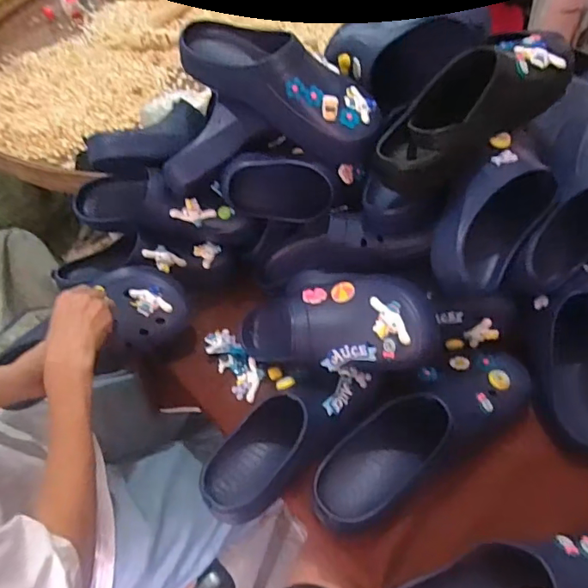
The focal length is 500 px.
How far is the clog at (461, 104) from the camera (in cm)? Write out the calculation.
Endpoints: (378, 177), (560, 37)
Physical size: about 27.5 cm
Size in pixels = sqrt((560 - 378)^2 + (177 - 37)^2) = 230 px
Distance from the camera = focal length * physical size / size in pixels = 500 * 27.5 / 230 = 59.8 cm
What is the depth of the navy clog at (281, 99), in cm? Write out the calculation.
Endpoints: (188, 25), (373, 146)
Physical size: about 29.8 cm
Size in pixels = sqrt((373 - 188)^2 + (146 - 25)^2) = 221 px
Distance from the camera = focal length * physical size / size in pixels = 500 * 29.8 / 221 = 67.4 cm
